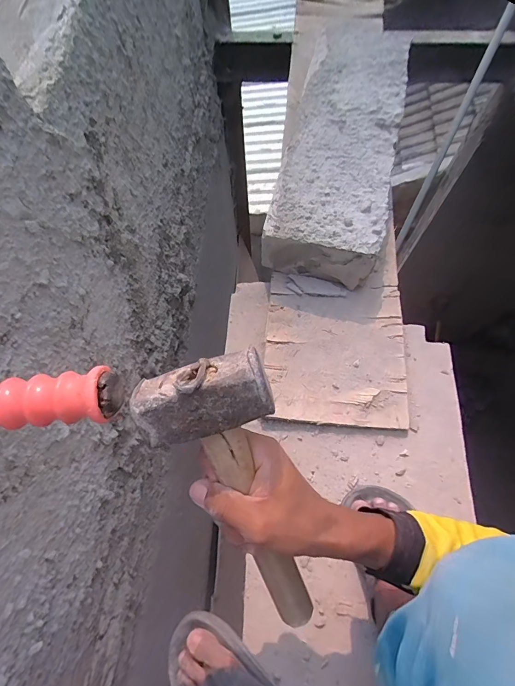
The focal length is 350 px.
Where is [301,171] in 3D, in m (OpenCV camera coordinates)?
(0.080, -0.310, 0.635)

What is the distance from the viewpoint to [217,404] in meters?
0.229

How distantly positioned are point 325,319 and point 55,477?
0.470 meters

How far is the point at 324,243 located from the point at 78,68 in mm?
387

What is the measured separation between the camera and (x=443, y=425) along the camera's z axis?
0.571 metres

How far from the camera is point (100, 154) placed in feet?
1.438

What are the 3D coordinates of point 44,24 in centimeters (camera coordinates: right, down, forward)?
(-22.5, -33.7, 37.3)

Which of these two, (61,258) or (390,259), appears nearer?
(61,258)

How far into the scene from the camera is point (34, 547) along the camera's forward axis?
1.166 ft

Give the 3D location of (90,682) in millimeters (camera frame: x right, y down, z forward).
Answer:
(-230, 469, 486)

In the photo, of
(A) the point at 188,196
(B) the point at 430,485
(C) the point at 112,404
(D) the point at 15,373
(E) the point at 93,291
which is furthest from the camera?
(A) the point at 188,196

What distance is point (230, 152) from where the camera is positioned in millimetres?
1369

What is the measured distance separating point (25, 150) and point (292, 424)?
1.605ft

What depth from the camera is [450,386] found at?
23.30 inches

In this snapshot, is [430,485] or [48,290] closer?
[48,290]

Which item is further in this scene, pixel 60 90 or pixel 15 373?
pixel 60 90

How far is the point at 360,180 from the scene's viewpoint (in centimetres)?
62.3

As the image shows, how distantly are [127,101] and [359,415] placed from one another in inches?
23.14

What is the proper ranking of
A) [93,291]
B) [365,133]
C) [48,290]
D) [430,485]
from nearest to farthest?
1. [48,290]
2. [93,291]
3. [430,485]
4. [365,133]

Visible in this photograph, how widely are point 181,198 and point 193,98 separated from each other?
0.961ft

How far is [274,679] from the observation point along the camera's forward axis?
464 millimetres

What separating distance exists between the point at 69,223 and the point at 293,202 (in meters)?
0.370

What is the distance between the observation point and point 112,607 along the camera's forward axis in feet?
1.760
